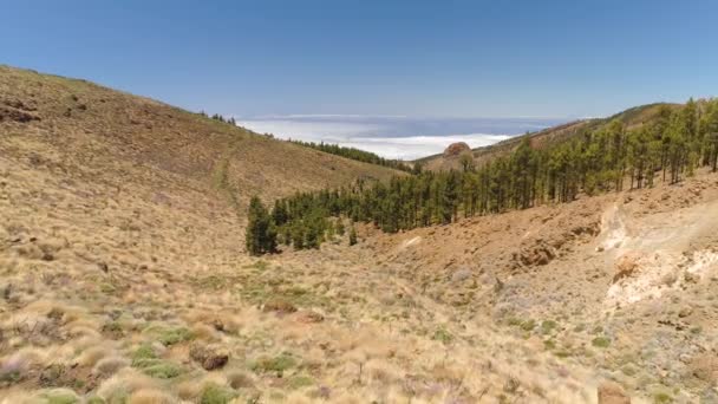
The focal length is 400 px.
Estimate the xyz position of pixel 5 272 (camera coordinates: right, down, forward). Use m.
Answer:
(-13.05, 2.59, 14.67)

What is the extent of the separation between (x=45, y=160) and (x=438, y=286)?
50077 millimetres

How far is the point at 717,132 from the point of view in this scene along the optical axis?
5659 cm

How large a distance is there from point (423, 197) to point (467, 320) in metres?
54.6

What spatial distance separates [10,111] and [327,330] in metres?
74.0

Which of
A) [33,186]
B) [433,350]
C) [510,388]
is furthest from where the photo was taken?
[33,186]

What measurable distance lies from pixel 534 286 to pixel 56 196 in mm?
39408

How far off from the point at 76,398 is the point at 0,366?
93.2 inches

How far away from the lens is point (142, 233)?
34.8 metres

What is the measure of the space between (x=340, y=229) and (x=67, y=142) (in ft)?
153

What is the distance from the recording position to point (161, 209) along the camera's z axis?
167ft

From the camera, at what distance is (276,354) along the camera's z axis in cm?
1203

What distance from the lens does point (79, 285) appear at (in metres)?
15.5

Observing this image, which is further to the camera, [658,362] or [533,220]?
[533,220]

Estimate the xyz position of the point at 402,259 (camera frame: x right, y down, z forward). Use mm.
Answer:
(4666, 6200, 43062)

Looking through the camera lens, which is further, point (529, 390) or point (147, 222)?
point (147, 222)

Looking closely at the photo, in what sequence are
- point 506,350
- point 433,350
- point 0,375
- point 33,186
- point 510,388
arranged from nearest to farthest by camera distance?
point 0,375 < point 510,388 < point 433,350 < point 506,350 < point 33,186

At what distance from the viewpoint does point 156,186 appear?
211ft

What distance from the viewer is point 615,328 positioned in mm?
19000

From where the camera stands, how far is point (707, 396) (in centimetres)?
1359

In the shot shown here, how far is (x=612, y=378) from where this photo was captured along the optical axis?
50.0 ft

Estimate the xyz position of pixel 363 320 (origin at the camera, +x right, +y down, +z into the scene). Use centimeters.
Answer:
(19, 549, 1841)

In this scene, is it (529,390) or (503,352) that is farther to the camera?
(503,352)
